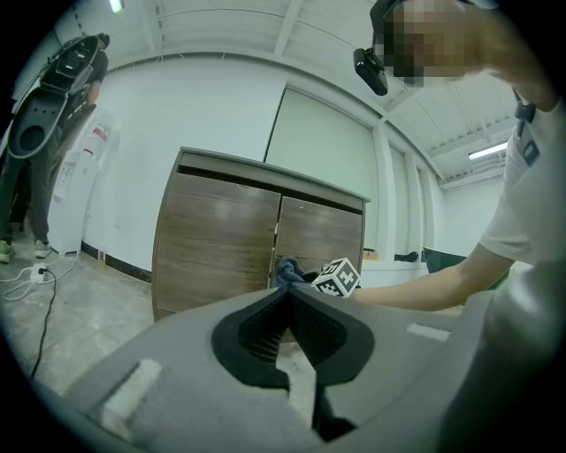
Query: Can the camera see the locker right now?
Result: yes
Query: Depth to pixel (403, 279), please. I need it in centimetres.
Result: 138.1 cm
